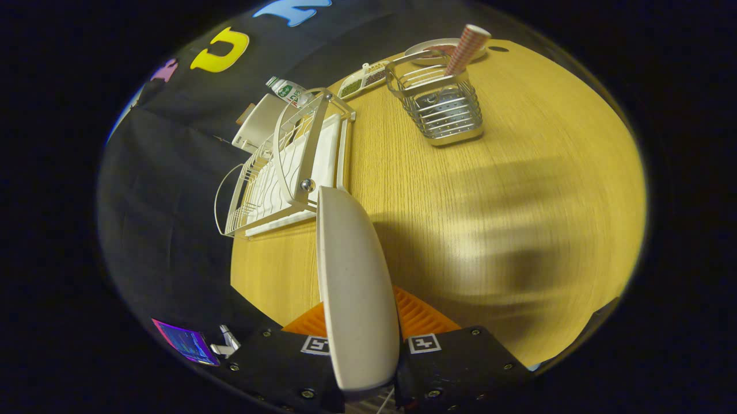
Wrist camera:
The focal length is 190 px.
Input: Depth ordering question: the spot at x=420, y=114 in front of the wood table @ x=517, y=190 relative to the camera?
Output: no
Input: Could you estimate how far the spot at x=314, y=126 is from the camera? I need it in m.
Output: I'd say 0.230 meters.
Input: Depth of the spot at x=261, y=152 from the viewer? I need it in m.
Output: 0.428 meters.
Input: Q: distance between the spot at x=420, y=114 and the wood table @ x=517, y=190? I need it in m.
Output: Best guess: 0.128 meters.
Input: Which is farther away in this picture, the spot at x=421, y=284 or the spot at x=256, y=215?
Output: The spot at x=256, y=215 is farther.
